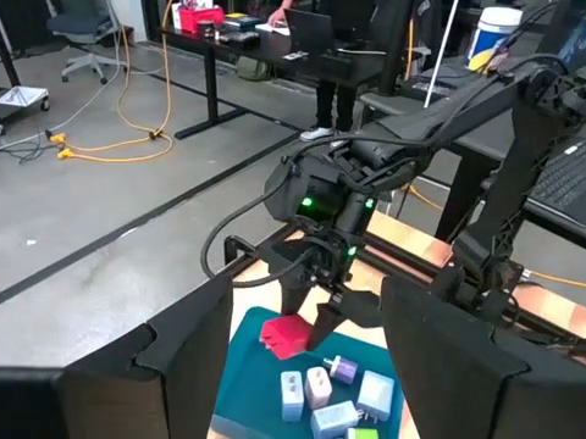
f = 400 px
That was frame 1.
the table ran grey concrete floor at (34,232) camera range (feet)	6.7
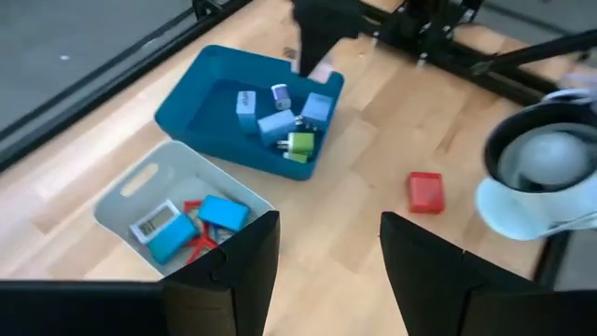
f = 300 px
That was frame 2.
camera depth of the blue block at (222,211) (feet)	1.3
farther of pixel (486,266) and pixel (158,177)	pixel (158,177)
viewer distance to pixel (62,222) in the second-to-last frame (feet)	7.0
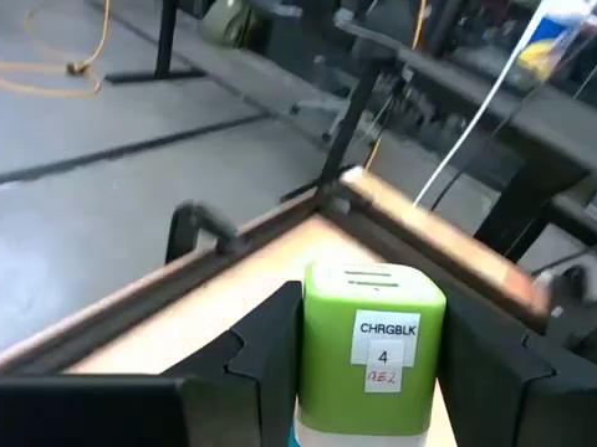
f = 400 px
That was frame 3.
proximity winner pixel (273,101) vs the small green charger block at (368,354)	small green charger block at (368,354)
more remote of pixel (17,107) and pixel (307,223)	pixel (17,107)
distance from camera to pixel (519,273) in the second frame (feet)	1.3
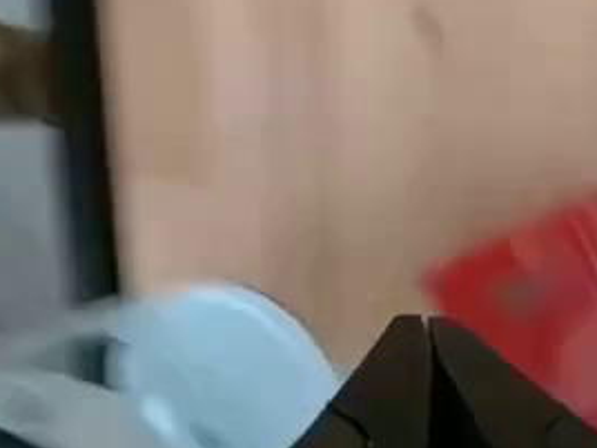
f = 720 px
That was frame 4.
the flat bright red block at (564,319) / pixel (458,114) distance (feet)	0.2
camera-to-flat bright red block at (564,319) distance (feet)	0.6
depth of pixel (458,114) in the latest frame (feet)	0.6
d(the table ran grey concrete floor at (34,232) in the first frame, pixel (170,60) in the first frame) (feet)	9.9
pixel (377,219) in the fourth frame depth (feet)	0.7
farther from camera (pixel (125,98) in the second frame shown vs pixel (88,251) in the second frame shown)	pixel (125,98) in the second frame shown
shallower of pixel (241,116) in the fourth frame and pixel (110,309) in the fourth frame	pixel (241,116) in the fourth frame
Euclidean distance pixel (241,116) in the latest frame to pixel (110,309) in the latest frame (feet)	0.3
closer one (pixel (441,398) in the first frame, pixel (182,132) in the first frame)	pixel (441,398) in the first frame
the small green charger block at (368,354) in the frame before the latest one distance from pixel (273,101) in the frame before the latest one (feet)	10.1
